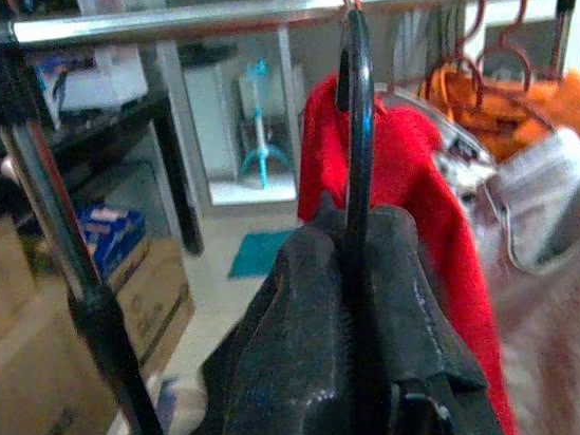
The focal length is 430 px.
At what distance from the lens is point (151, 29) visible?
0.936ft

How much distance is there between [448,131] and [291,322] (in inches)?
17.44

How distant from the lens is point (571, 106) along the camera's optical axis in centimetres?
38.7

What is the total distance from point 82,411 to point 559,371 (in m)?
0.89

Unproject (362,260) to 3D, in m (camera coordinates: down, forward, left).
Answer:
(0.008, 0.078, -0.013)

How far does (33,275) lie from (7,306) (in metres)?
0.11

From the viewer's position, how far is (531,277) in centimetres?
36.4

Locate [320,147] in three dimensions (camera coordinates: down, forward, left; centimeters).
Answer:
(-5.6, 34.1, -2.5)

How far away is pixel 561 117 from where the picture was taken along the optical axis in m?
0.39

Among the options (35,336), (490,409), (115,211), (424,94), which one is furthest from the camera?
(115,211)

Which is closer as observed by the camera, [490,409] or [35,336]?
[490,409]

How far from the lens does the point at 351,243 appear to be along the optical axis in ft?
0.26

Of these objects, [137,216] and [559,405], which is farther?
[137,216]

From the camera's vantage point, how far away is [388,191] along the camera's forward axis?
0.886ft

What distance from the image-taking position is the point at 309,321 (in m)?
0.06

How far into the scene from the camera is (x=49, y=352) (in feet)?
2.73

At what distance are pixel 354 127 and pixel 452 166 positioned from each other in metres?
0.40

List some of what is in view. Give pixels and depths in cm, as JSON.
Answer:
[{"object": "rail", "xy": [210, 14], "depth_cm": 29.6}]
